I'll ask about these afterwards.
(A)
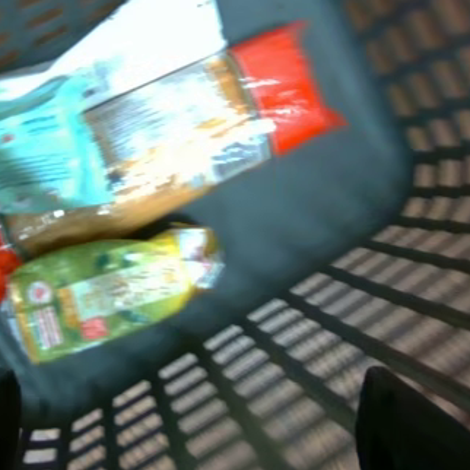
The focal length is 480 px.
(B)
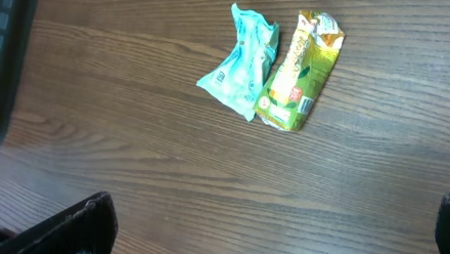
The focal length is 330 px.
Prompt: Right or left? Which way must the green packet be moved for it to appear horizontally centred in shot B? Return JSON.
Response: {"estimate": "left"}

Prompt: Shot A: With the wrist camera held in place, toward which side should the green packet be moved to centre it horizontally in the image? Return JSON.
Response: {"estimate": "right"}

